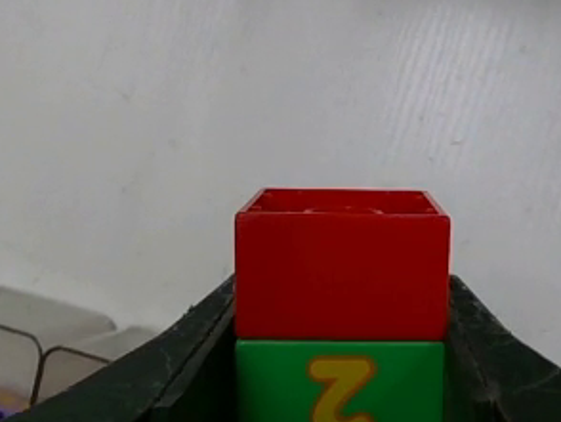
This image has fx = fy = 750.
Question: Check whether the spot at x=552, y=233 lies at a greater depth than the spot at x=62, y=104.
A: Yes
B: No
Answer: B: No

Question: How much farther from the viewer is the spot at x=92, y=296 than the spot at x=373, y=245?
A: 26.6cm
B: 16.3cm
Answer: A: 26.6cm

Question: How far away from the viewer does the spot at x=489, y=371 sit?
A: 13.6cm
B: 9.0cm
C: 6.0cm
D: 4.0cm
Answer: B: 9.0cm

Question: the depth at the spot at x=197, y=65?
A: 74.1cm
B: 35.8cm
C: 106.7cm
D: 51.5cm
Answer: B: 35.8cm

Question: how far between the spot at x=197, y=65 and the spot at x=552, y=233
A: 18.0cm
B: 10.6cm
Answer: A: 18.0cm

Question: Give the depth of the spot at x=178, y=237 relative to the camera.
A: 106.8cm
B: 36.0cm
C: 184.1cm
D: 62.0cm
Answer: B: 36.0cm

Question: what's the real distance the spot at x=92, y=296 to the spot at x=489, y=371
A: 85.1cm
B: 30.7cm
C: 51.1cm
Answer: B: 30.7cm

